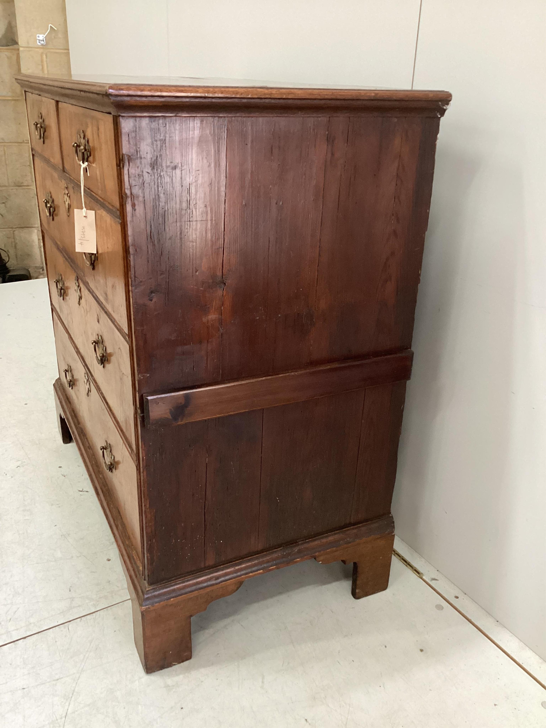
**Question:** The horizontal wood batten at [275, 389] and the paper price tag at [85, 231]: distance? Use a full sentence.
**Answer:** The direct distance between the horizontal wood batten at [275, 389] and the paper price tag at [85, 231] works out to 1.4 ft.

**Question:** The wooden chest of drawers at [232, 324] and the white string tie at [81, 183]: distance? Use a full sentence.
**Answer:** The direct distance between the wooden chest of drawers at [232, 324] and the white string tie at [81, 183] works out to 1.2 ft.

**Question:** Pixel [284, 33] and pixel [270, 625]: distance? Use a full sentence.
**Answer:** The direct distance between pixel [284, 33] and pixel [270, 625] works out to 4.2 ft.

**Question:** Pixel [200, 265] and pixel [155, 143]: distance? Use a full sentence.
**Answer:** The direct distance between pixel [200, 265] and pixel [155, 143] works out to 0.7 ft.

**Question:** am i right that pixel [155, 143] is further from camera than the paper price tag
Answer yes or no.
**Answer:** No.

